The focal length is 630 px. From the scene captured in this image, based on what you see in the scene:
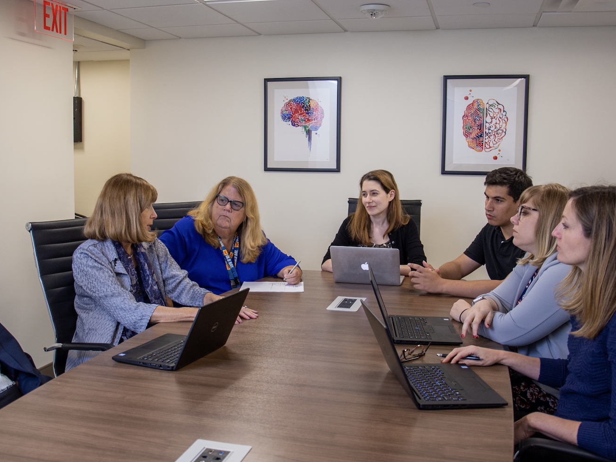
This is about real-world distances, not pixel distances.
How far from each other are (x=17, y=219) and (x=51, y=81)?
3.15ft

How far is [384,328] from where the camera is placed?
4.97ft

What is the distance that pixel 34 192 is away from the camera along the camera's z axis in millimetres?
3920

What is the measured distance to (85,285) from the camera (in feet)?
8.17

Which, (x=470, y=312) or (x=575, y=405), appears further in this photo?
(x=470, y=312)

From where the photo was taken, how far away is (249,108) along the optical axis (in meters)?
5.12

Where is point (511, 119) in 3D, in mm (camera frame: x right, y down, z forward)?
(1469, -806, 4648)

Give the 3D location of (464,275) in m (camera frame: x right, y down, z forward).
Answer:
(0.88, 0.25, 3.59)

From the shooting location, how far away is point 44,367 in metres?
4.13

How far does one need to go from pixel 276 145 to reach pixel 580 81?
7.43 feet

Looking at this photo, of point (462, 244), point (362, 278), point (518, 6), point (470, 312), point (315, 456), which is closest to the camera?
point (315, 456)

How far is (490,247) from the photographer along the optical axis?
3.41 meters

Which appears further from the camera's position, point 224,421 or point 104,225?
point 104,225

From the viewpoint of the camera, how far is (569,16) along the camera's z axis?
4216mm

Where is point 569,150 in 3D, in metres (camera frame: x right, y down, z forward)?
(1.87, -0.58, 4.62)

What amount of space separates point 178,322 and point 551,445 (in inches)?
54.7

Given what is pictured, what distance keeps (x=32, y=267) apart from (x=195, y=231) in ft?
4.35

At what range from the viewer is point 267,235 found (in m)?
5.25

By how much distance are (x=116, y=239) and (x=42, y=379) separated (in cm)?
72

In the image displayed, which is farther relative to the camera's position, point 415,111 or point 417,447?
point 415,111

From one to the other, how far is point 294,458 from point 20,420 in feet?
2.17

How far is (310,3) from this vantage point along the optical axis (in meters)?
3.91

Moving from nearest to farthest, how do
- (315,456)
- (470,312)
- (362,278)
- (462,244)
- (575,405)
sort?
(315,456)
(575,405)
(470,312)
(362,278)
(462,244)
